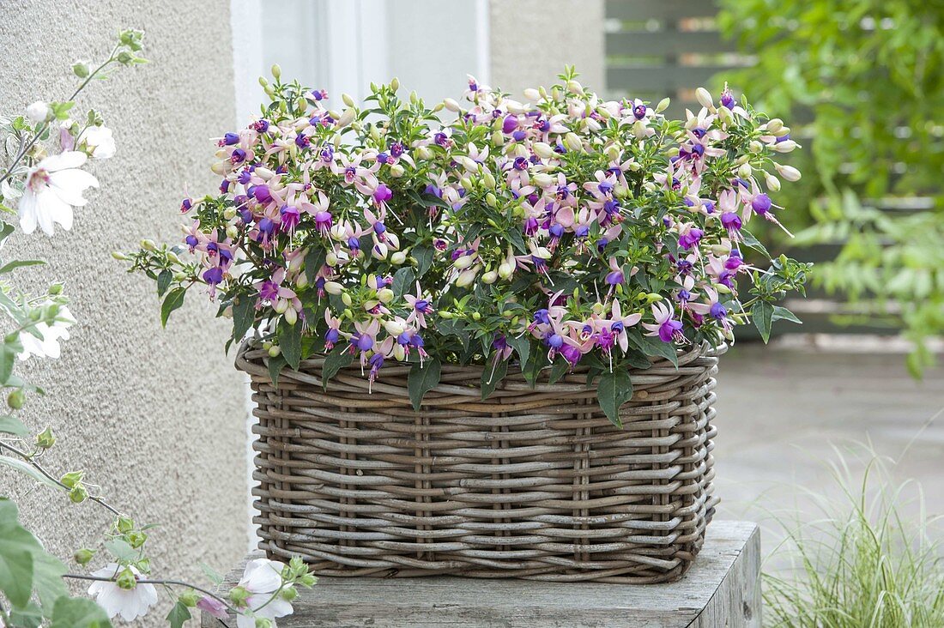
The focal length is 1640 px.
Using depth, how far is the fuchsia plant @ (x=487, y=232) from the wicker basket @ (x=487, y=474) in meters? Answer: 0.21 m
In the real world which is larger: the fuchsia plant @ (x=487, y=232) or the wicker basket @ (x=487, y=474)? Answer: the fuchsia plant
The basket rim: how long in meters? Answer: 0.43 m
